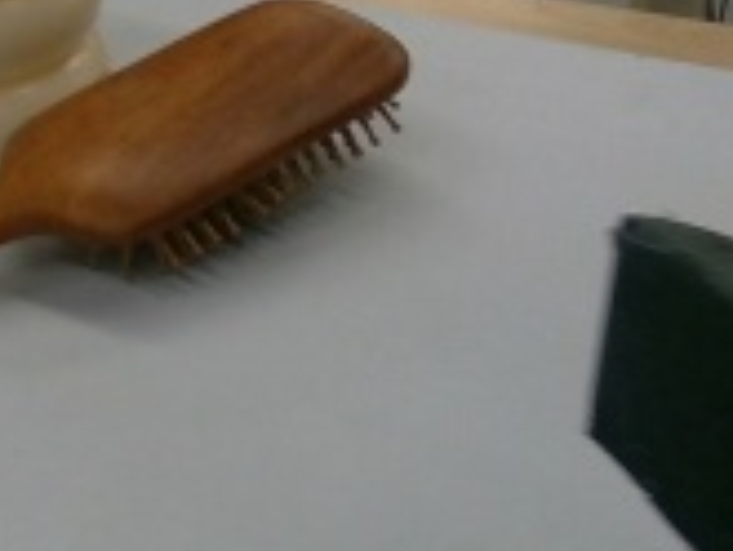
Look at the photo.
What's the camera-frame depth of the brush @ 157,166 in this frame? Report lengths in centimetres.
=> 27.7 centimetres
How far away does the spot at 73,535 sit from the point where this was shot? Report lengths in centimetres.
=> 21.5 centimetres
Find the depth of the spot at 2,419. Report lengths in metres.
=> 0.243 metres
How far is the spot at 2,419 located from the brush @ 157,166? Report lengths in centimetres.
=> 8.5 centimetres
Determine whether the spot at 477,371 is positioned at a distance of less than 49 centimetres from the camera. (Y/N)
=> Y
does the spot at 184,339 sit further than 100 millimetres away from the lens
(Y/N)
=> Y
